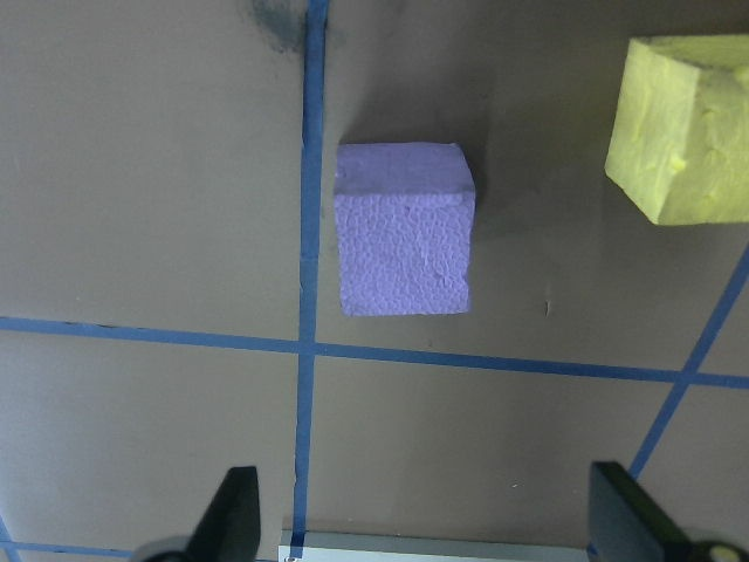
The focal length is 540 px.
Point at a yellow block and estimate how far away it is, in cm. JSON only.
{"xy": [689, 123], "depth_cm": 19.8}
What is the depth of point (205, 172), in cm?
27.3
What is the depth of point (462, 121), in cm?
25.8
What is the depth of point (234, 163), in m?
0.270
